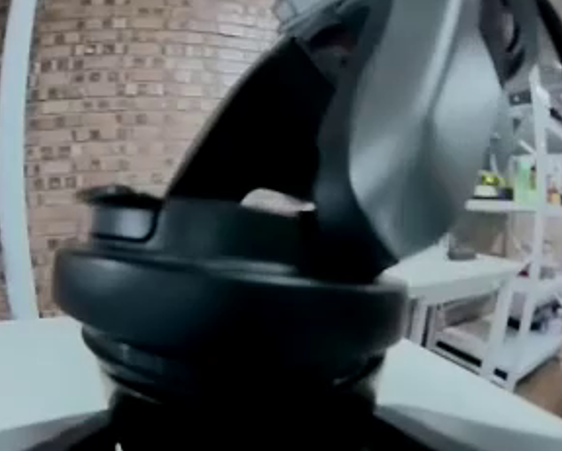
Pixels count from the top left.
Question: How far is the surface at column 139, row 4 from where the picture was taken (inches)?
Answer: 40.2

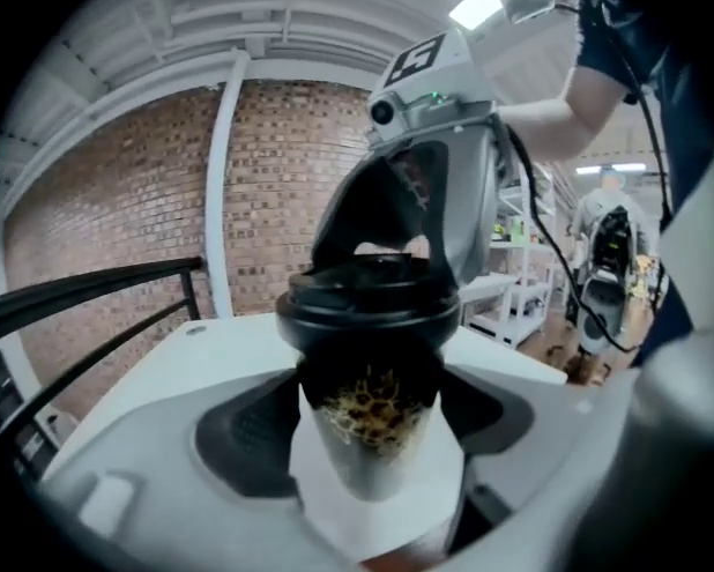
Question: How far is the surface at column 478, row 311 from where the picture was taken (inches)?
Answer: 77.7

